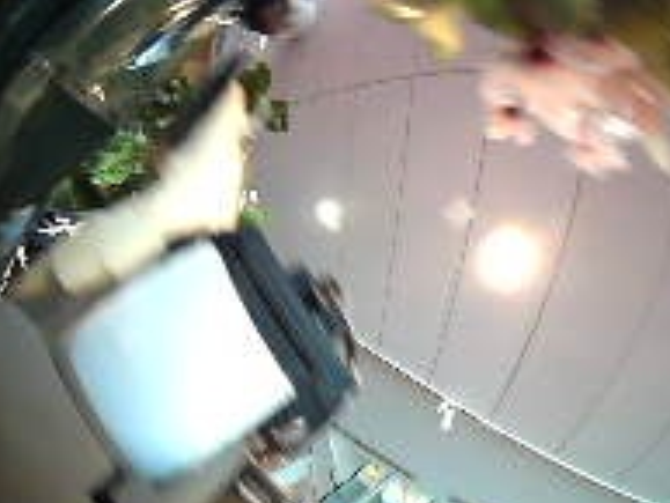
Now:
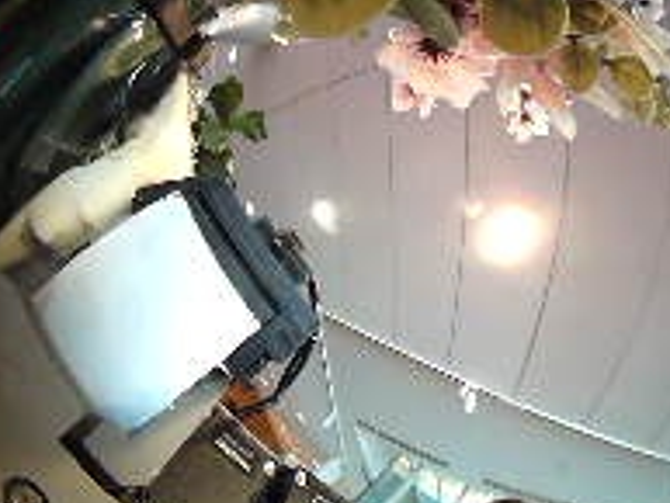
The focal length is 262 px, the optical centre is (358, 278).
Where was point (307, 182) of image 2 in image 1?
[315, 178]
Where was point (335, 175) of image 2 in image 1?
[344, 173]
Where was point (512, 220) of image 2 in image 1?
[512, 244]
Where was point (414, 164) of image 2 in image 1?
[426, 177]
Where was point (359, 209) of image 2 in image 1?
[363, 211]
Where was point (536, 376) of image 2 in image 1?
[516, 401]
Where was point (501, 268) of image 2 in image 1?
[497, 291]
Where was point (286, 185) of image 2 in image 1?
[294, 180]
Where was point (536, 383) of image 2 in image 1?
[515, 407]
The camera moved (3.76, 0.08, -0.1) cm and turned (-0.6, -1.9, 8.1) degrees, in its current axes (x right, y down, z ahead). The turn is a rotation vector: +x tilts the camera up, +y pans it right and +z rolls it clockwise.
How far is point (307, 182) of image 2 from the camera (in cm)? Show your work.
Match in image 1: (315, 178)
Lens distortion: small
Corrected for the turn = (315, 178) rotated by (0.6, 1.9, -8.1) degrees = (310, 182)
Disparity in x = 310 − 307 = 3 px, too small to triangulate
Estimated depth ≈ 260.3 cm
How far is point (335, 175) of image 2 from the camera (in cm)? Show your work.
Match in image 1: (344, 173)
Lens distortion: small
Corrected for the turn = (344, 173) rotated by (0.6, 1.9, -8.1) degrees = (338, 172)
Disparity in x = 338 − 335 = 3 px, too small to triangulate
Estimated depth ≈ 229.5 cm
